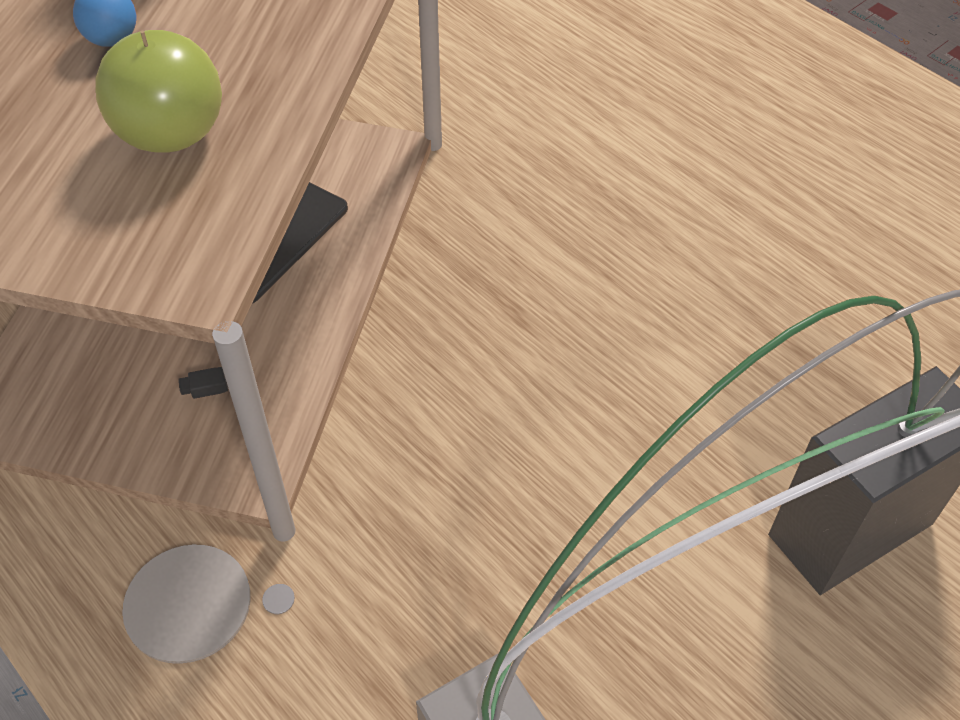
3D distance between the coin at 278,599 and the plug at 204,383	19.1cm
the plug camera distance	88.6cm
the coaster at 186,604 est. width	8.9cm
